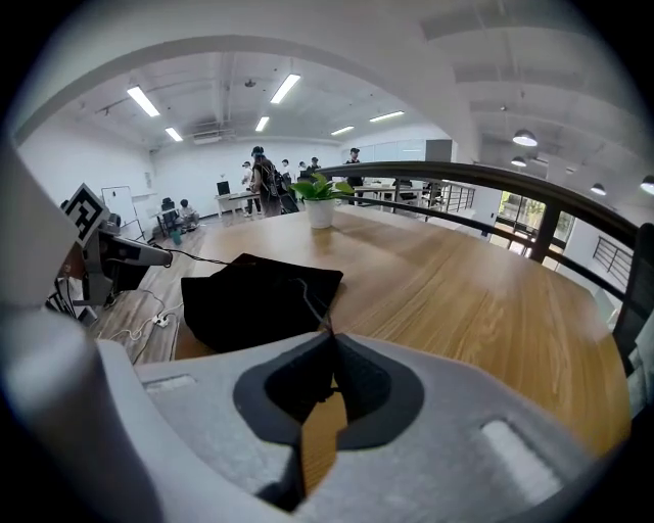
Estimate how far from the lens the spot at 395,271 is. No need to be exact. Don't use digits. twenty-eight centimetres
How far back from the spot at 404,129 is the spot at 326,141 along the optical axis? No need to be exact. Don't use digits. one hundred forty-nine centimetres
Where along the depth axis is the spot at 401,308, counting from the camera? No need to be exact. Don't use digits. twenty centimetres
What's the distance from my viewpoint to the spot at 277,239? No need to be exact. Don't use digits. forty-five centimetres
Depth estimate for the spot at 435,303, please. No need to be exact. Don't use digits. twenty centimetres
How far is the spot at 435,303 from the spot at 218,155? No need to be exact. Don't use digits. six hundred thirty-one centimetres
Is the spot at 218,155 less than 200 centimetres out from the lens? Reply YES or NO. NO
